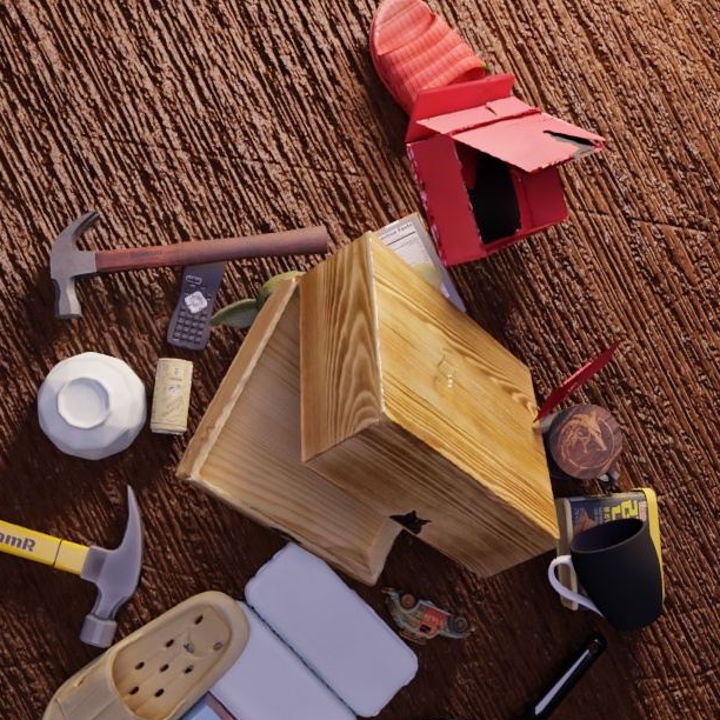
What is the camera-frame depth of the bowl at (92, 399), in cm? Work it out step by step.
Edges: (37, 406), (147, 406)
True size parallel to the image plane ≈ 11.7 cm
Apparent size = 147 - 37 = 110 px
Focal length ≈ 1080 px
Depth = focal length · true size / apparent size = 1080 · 11.7 / 110 = 114.9 cm
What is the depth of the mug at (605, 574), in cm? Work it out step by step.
Edges: (548, 574), (662, 574)
True size parallel to the image plane ≈ 12.0 cm
Apparent size = 662 - 548 = 114 px
Depth = focal length · true size / apparent size = 1080 · 12.0 / 114 = 113.7 cm
